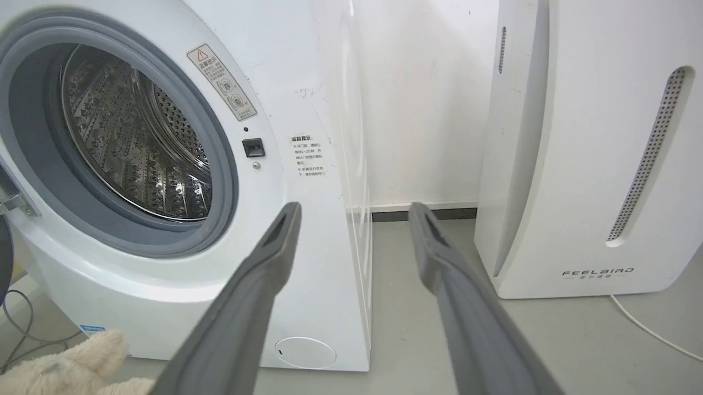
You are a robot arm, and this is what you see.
- closer one (the point at (268,300), the washing machine near (307,247)): the point at (268,300)
- which farther the point at (558,284) or the point at (638,17): the point at (558,284)
- farther of the point at (271,280) and the point at (336,243): the point at (336,243)
- shallower of the point at (590,357) and the point at (466,339): the point at (466,339)
- d(the point at (336,243), the point at (271,280)): 27.7 centimeters
